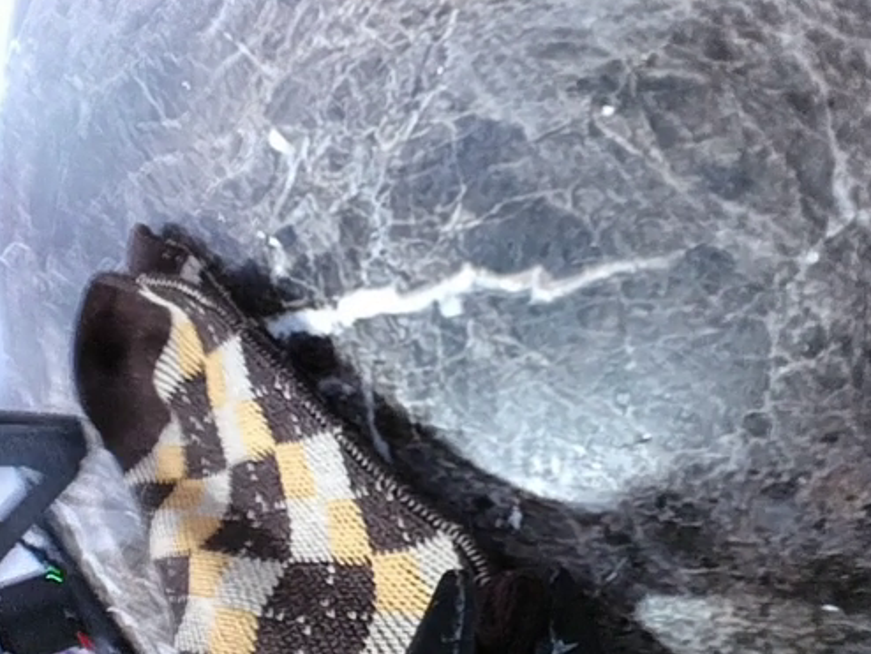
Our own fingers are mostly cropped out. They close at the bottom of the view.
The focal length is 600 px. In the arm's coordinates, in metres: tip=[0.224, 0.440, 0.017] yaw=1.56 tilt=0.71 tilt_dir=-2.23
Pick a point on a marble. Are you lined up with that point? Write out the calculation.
Marble: at (665, 230)
Spot straight below the gripper: (522, 633)
Offset right in the image ≈ 0.026 m
Offset up in the image ≈ 0.066 m
Image right, in the arm's axes = (cos(yaw), sin(yaw)) = (cos(1.56), sin(1.56)) = (0.011, 1.000)
Image up, in the arm's axes = (-sin(yaw), cos(yaw)) = (-1.000, 0.011)
Move = offset right × image right + offset up × image up = 0.026 × (0.011, 1.000) + 0.066 × (-1.000, 0.011) = (-0.066, 0.027) m
Target = tip + move = (0.224, 0.440) + (-0.066, 0.027) = (0.158, 0.467) m
Length of the move = √((-0.066)² + 0.027²) = 0.071 m
Lined up (within 0.02 m)? 0.071 ≥ 0.02, so no
